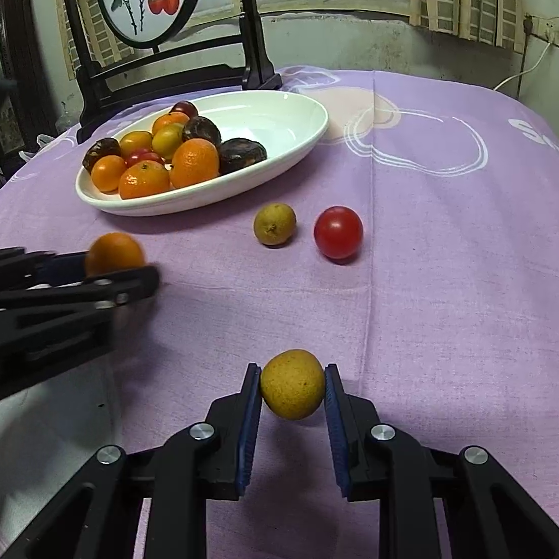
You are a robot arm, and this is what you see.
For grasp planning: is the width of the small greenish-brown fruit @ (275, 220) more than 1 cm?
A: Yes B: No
A: Yes
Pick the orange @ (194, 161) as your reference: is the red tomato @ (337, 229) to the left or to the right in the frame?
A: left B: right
B: right
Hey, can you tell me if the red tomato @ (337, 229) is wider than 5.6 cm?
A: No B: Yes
A: No
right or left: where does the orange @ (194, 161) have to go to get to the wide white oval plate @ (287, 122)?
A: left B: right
B: right
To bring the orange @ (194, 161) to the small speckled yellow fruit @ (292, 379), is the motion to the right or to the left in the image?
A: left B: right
B: right
